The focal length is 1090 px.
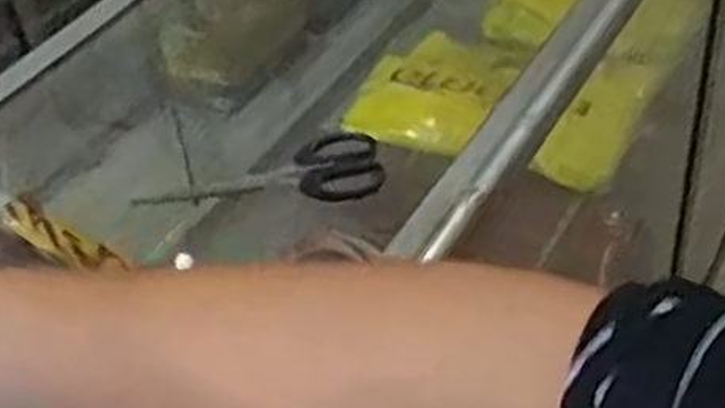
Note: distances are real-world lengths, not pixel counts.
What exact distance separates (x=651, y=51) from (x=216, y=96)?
1598 mm

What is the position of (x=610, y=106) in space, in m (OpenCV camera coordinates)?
(0.261, -0.102, 1.135)

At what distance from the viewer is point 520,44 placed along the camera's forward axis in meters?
1.19

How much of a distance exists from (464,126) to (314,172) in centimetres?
41.1

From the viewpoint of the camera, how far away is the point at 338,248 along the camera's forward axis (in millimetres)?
622

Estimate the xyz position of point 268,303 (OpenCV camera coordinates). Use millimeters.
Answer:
(-29, 30, 333)

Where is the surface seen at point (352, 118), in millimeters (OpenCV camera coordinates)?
(-10, -86, 1103)

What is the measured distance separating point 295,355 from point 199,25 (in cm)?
256.0

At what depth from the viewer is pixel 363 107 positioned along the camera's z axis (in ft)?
3.61

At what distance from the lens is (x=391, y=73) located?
1.11 m

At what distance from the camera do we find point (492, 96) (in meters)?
1.08

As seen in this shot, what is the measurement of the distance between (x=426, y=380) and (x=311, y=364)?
0.04m

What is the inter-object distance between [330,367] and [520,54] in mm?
898

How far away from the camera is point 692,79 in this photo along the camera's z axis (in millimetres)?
1240

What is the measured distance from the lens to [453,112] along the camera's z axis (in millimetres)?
1062

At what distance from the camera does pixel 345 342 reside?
13.18 inches

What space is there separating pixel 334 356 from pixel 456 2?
1.03 meters

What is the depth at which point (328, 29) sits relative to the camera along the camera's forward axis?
2727 millimetres
